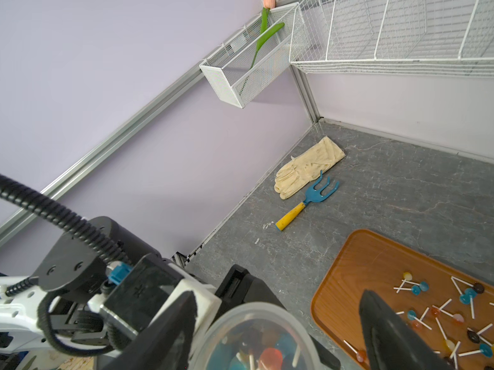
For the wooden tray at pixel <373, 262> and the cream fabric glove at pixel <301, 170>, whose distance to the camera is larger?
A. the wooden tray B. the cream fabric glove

B. the cream fabric glove

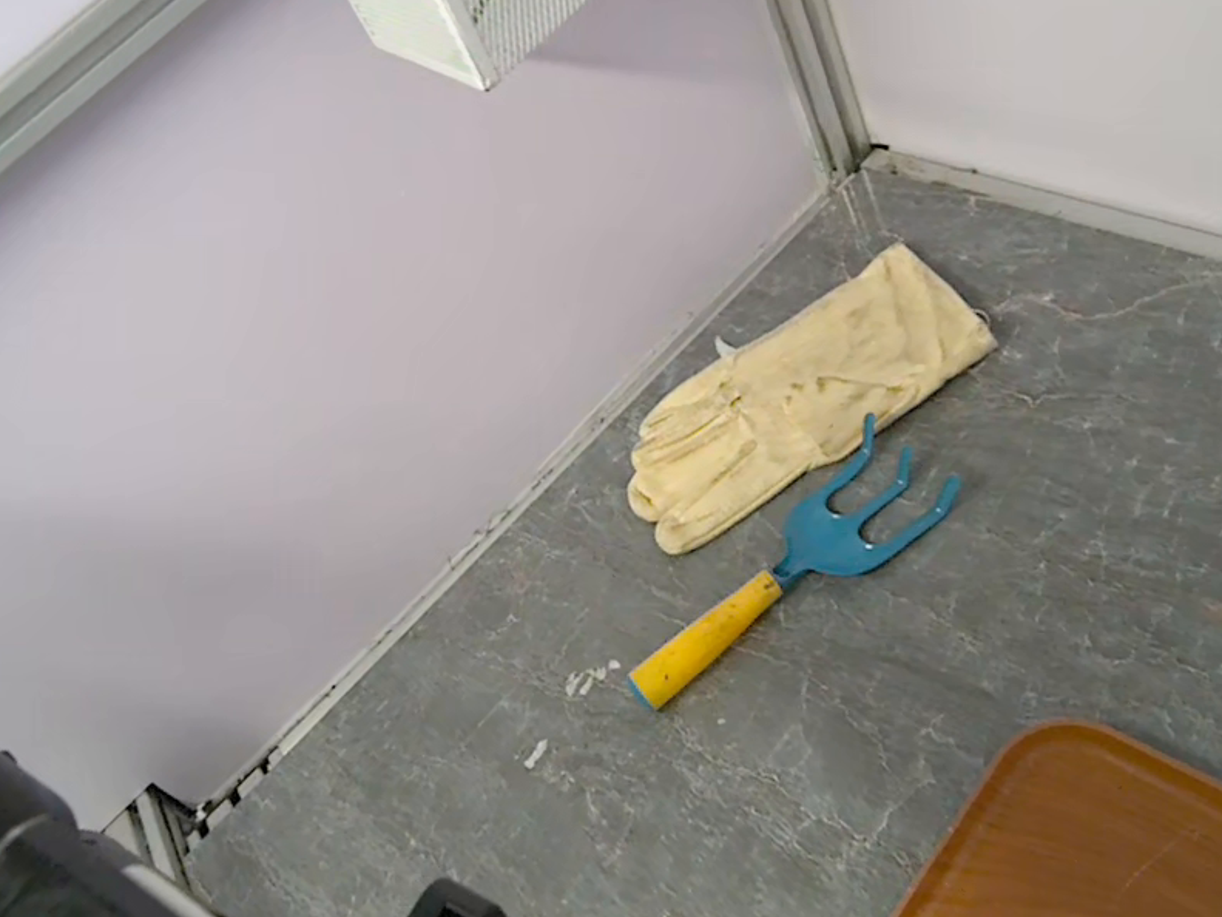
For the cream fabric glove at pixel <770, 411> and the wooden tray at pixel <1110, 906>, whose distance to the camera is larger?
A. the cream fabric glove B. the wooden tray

A. the cream fabric glove

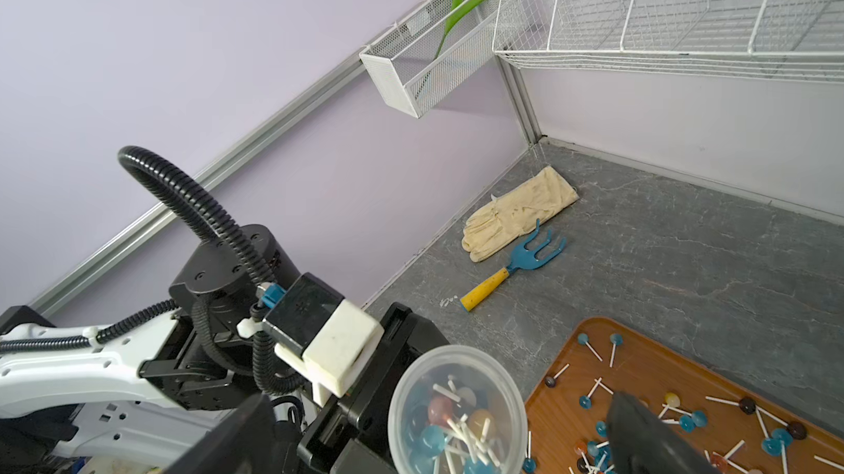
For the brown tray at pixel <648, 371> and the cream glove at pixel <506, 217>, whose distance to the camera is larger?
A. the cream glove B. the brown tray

A. the cream glove

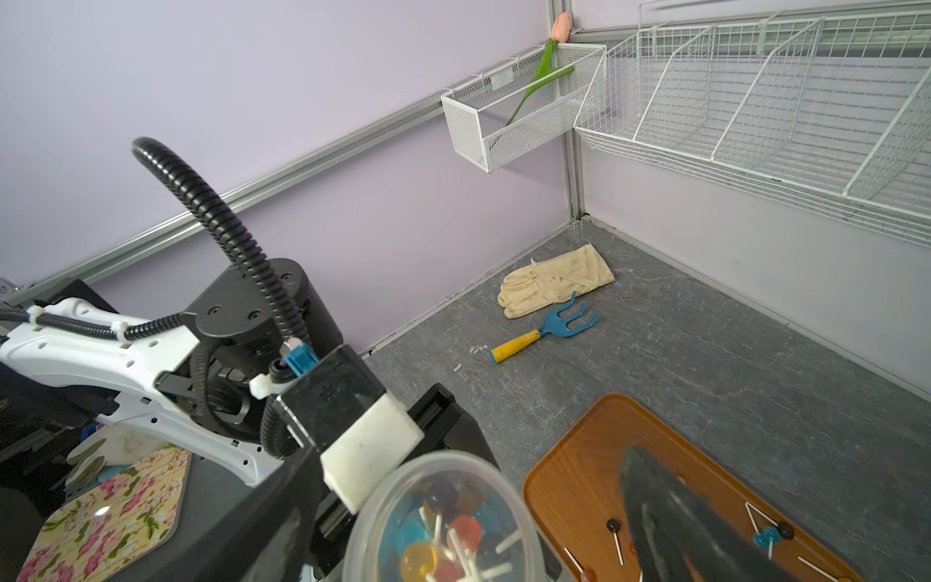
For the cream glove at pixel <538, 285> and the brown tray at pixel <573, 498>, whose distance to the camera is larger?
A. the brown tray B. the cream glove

B. the cream glove

